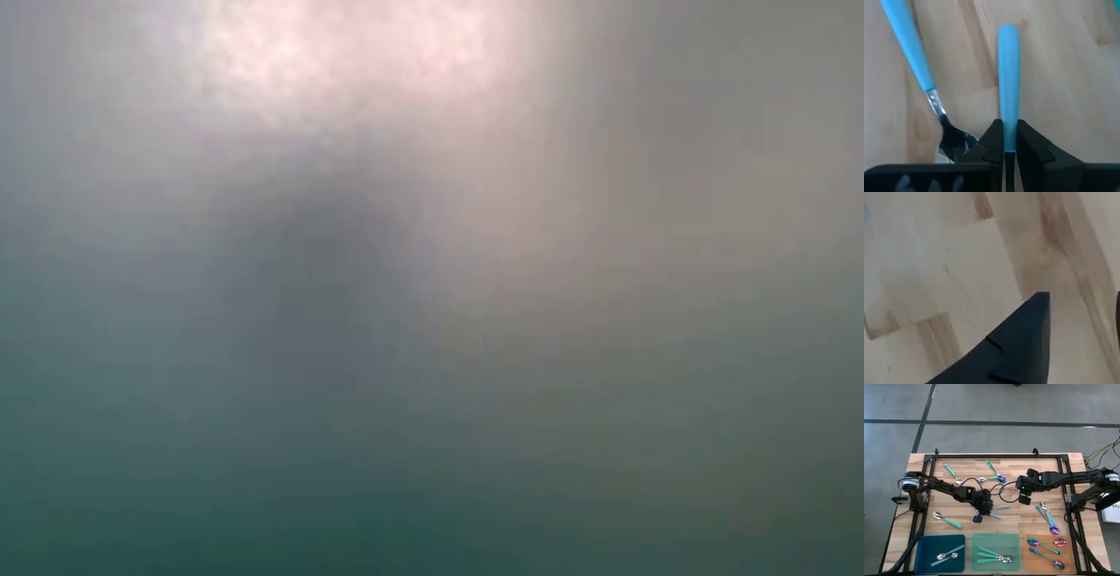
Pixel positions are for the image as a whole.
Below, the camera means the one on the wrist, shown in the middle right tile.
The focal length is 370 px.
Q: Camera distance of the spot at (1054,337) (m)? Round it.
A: 0.23
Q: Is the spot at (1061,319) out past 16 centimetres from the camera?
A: yep
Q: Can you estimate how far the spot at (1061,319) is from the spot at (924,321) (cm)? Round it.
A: 8
